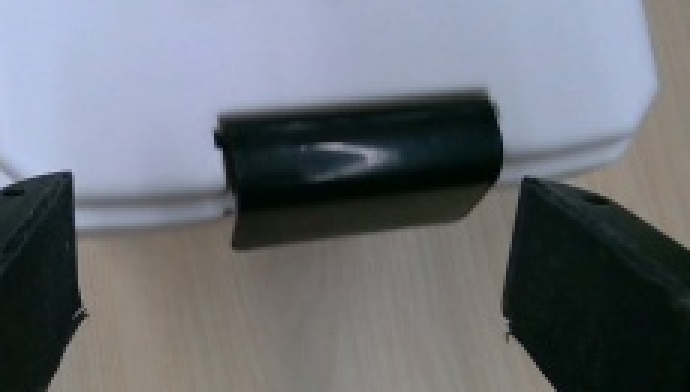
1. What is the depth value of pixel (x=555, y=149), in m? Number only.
0.178
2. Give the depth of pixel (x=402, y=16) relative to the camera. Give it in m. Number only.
0.167
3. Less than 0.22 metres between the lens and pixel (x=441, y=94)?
Yes.
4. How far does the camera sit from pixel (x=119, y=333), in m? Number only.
0.270
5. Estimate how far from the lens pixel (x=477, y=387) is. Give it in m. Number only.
0.319
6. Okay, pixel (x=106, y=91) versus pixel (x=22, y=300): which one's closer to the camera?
pixel (x=22, y=300)
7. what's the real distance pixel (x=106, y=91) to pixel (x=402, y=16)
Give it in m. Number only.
0.076
